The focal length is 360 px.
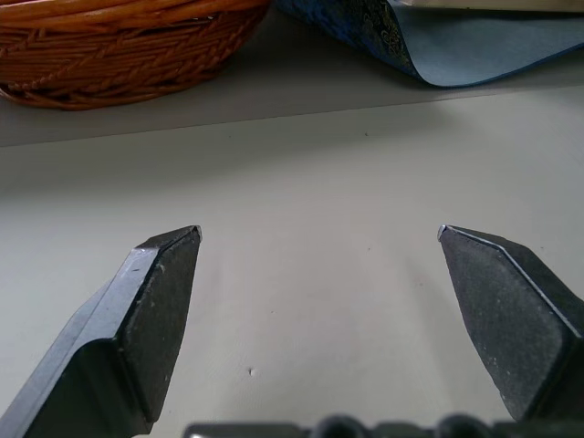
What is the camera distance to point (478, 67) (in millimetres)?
262

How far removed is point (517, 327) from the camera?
7.0 cm

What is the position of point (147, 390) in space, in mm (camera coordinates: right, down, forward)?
(-28, 32, 68)

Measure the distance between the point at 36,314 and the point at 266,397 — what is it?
94 millimetres

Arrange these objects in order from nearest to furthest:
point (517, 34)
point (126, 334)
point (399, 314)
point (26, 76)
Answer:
point (126, 334) < point (399, 314) < point (26, 76) < point (517, 34)

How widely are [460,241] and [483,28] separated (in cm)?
28.0

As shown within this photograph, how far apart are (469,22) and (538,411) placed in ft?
1.062

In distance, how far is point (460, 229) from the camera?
9.9 centimetres

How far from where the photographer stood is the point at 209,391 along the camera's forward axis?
11.4cm

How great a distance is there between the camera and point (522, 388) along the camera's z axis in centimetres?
6.9

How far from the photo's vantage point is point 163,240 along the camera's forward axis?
0.083 meters

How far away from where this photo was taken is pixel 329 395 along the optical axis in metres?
0.114

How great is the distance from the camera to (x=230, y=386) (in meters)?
0.115

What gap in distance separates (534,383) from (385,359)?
59 millimetres

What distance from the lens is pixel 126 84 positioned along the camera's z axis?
0.713ft

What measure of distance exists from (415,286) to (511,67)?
215 millimetres

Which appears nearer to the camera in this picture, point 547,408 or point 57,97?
point 547,408

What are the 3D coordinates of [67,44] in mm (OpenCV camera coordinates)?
(-113, -89, 179)

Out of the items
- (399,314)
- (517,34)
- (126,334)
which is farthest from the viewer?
(517,34)

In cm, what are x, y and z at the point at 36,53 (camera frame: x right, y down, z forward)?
(-13.1, -8.6, 18.3)

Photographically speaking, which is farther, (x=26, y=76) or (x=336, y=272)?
(x=26, y=76)

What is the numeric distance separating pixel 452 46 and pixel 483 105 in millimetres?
76

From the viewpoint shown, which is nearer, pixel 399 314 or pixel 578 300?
pixel 578 300
